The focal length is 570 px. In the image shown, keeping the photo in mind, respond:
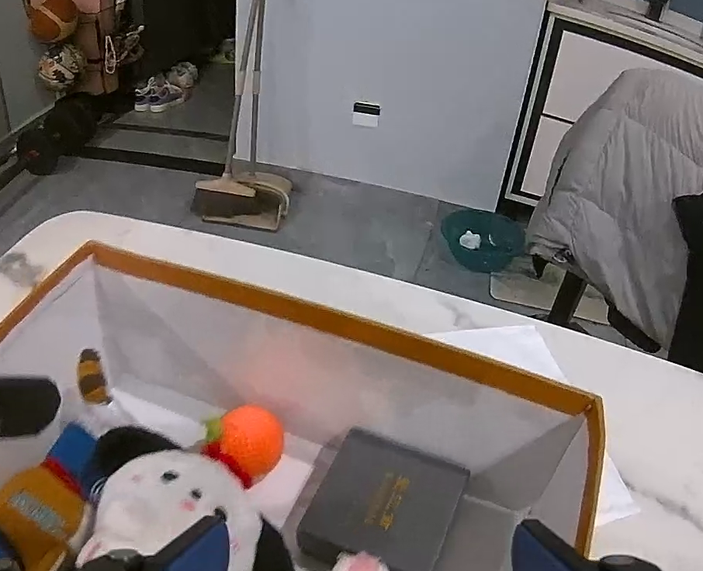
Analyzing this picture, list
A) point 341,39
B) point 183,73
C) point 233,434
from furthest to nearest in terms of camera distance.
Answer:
point 183,73 → point 341,39 → point 233,434

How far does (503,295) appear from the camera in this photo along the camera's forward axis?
1.69 metres

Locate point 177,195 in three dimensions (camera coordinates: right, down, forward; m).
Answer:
(-0.635, -0.344, 2.070)

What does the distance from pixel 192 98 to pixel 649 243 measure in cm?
253.6

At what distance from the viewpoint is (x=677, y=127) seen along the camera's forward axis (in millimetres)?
707

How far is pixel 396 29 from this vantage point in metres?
1.67

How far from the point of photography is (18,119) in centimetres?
234.4

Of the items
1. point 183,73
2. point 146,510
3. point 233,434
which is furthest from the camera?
point 183,73

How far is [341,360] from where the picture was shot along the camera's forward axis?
1.001 feet

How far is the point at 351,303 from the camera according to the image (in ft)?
1.58

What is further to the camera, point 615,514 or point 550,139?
point 550,139

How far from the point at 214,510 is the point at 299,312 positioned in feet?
0.36

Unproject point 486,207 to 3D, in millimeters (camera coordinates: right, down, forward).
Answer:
(465, -281, 1992)

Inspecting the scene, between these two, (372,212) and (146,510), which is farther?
(372,212)

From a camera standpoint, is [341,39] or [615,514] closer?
[615,514]

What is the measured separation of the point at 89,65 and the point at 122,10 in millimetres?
312

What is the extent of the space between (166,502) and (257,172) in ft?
6.25

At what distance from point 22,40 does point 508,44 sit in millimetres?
2100

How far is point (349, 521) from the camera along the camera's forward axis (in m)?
0.29

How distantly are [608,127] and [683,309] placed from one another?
28.2 cm

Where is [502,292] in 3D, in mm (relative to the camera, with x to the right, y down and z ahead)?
(446, 12, 1698)

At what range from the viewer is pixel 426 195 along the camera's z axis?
79.51 inches

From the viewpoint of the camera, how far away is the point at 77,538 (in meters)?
0.25
